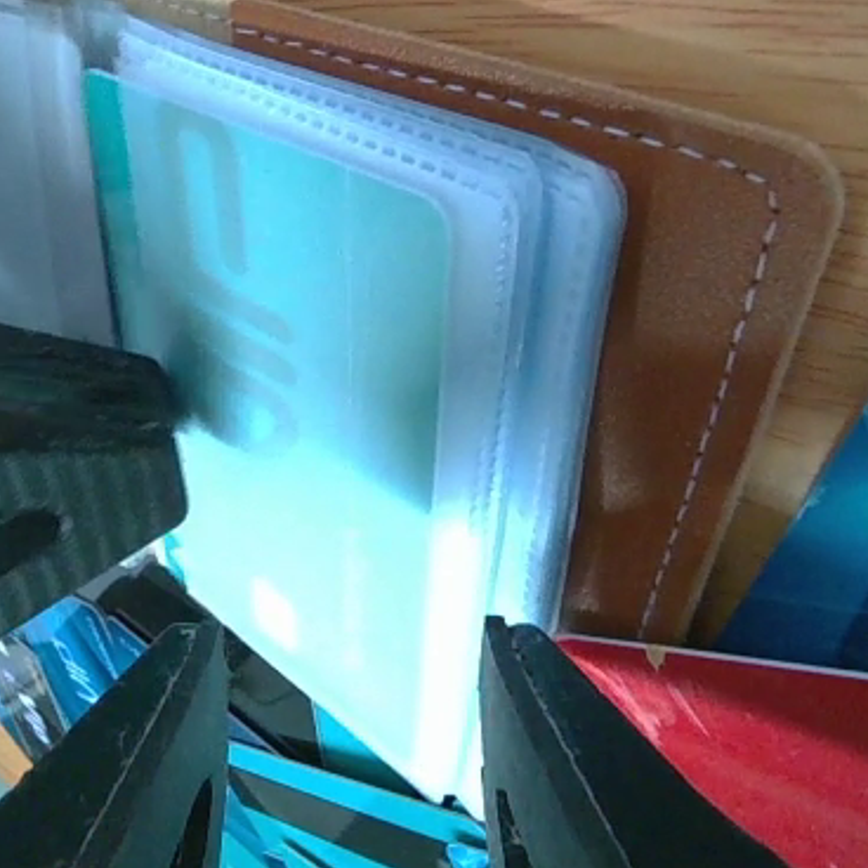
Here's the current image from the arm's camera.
How far apart are the jaw tips and the brown card holder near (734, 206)? Measure in inches.
2 in
Give the depth of the teal card relative to the camera.
A) 2 in B) 7 in C) 4 in
C
In the wrist camera image, does the gripper need to move up or down to point straight at the teal card?
A) up B) down
A
